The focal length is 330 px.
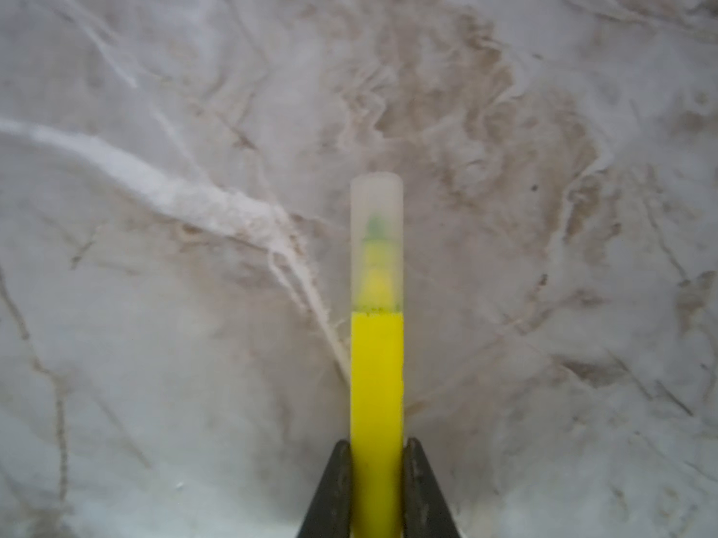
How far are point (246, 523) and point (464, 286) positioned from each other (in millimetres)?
93

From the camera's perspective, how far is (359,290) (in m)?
0.092

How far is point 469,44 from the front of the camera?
0.105 meters

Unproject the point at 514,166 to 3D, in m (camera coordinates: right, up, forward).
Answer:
(0.051, 0.032, 0.104)

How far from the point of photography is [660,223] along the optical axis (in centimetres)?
10.5

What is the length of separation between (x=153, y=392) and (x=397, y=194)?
0.297ft

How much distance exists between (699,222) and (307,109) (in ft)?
0.448

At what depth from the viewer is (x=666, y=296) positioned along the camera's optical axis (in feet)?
0.340

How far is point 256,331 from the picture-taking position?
0.099m

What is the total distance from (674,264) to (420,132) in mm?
96

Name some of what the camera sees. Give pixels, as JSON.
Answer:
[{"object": "frosted translucent cap", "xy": [376, 225]}]

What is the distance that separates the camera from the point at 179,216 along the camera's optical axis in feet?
0.329

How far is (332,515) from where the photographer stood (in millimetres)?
67

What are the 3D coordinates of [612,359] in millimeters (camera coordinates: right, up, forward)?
(84, -28, 102)

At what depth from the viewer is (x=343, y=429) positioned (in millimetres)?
99
